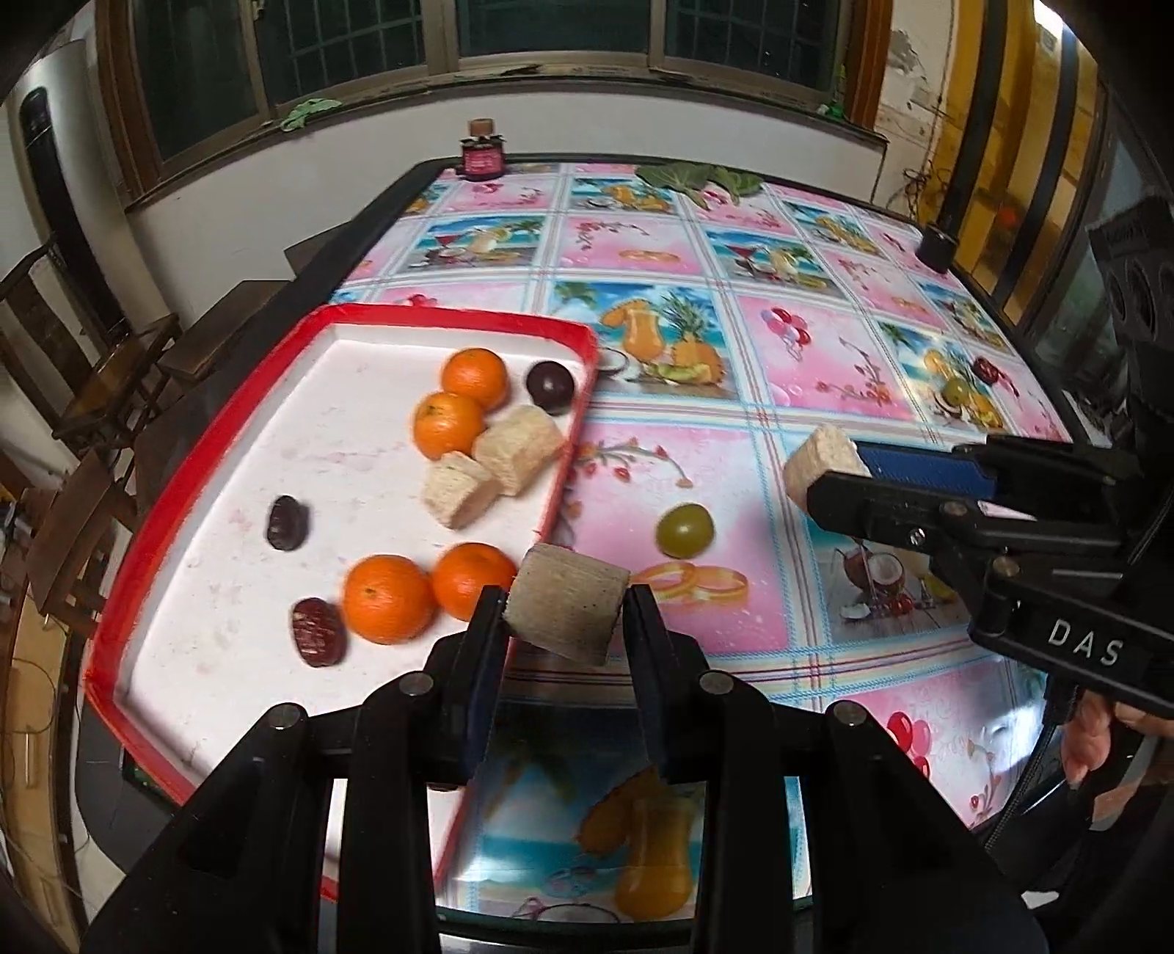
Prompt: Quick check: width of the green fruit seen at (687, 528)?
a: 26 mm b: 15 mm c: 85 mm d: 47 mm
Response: a

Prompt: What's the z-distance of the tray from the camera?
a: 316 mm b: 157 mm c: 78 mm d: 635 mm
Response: b

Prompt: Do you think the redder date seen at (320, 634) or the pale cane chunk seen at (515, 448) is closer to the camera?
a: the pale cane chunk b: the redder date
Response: b

